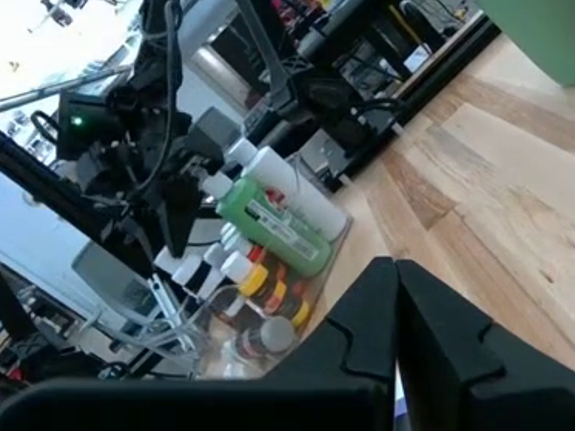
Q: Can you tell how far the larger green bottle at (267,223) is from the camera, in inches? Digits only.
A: 22.8
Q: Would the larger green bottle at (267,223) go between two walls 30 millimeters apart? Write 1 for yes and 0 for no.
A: 0
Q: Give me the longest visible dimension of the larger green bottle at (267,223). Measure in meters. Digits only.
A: 0.169
